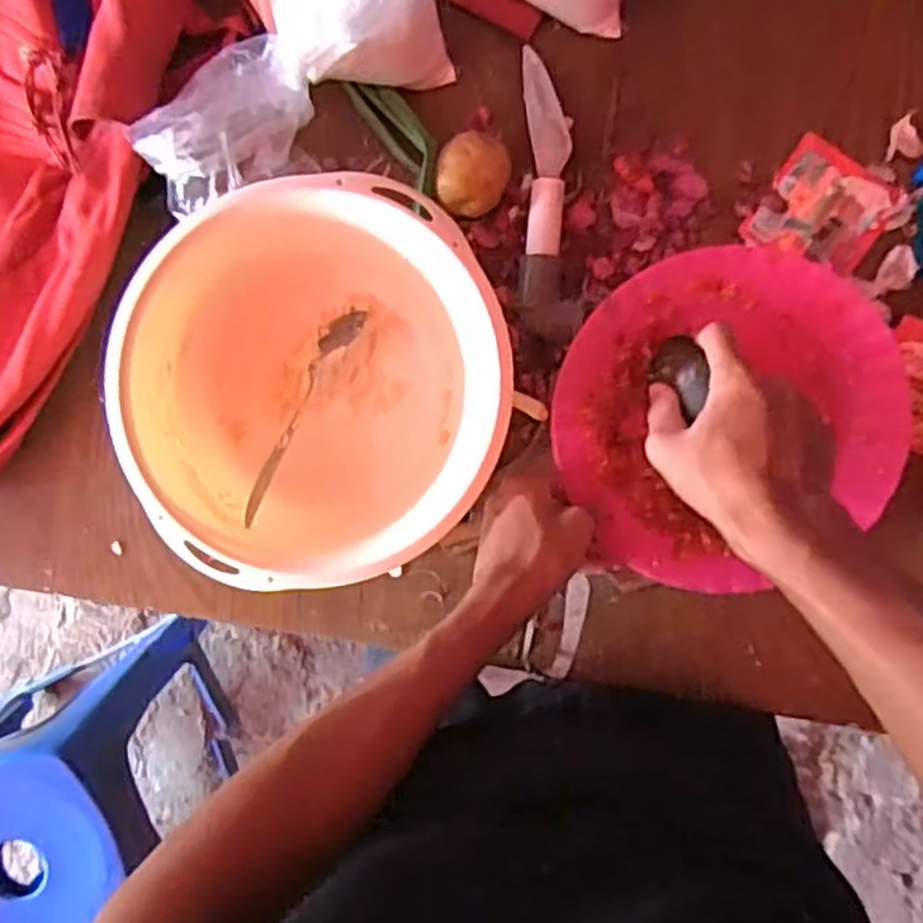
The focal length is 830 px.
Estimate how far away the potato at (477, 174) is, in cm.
56.8
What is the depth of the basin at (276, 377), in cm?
55.6
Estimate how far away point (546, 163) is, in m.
0.564
